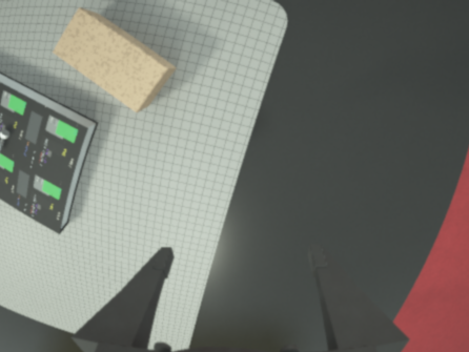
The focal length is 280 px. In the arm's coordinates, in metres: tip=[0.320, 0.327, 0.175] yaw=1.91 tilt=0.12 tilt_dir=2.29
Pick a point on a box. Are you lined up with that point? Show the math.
Box: pixel (114, 59)
Where the gripper would land: (231, 162)
Gap right in the picture ≈ -0.078 m
Gap up in the picture ≈ 0.098 m
Picture right, in the arm's axes = (cos(yaw), sin(yaw)) = (cos(1.91), sin(1.91)) = (-0.333, 0.943)
Picture up, in the arm's axes = (-sin(yaw), cos(yaw)) = (-0.943, -0.333)
Move = gap right × picture right + gap up × picture up = -0.078 × (-0.333, 0.943) + 0.098 × (-0.943, -0.333) = (-0.066, -0.106) m
Target = tip + move = (0.320, 0.327) + (-0.066, -0.106) = (0.254, 0.221) m
Distance to move = √((-0.066)² + (-0.106)²) = 0.125 m
Lined up (within 0.02 m)? 0.125 ≥ 0.02, so no
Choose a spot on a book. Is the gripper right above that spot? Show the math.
Book: pixel (34, 150)
Where the gripper would land: (231, 162)
Gap right in the picture ≈ -0.177 m
Gap up in the picture ≈ 0.039 m
Picture right, in the arm's axes = (cos(yaw), sin(yaw)) = (cos(1.91), sin(1.91)) = (-0.333, 0.943)
Picture up, in the arm's axes = (-sin(yaw), cos(yaw)) = (-0.943, -0.333)
Move = gap right × picture right + gap up × picture up = -0.177 × (-0.333, 0.943) + 0.039 × (-0.943, -0.333) = (0.022, -0.180) m
Target = tip + move = (0.320, 0.327) + (0.022, -0.180) = (0.342, 0.147) m
Distance to move = √(0.022² + (-0.180)²) = 0.181 m
Lined up (within 0.02 m)? 0.181 ≥ 0.02, so no
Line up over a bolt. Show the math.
Bolt: pixel (4, 137)
Where the gripper would land: (231, 162)
Gap right in the picture ≈ -0.204 m
Gap up in the picture ≈ 0.059 m
Picture right, in the arm's axes = (cos(yaw), sin(yaw)) = (cos(1.91), sin(1.91)) = (-0.333, 0.943)
Picture up, in the arm's axes = (-sin(yaw), cos(yaw)) = (-0.943, -0.333)
Move = gap right × picture right + gap up × picture up = -0.204 × (-0.333, 0.943) + 0.059 × (-0.943, -0.333) = (0.012, -0.212) m
Target = tip + move = (0.320, 0.327) + (0.012, -0.212) = (0.332, 0.115) m
Distance to move = √(0.012² + (-0.212)²) = 0.212 m
Lined up before the move (within 0.02 m)? 0.212 ≥ 0.02, so no
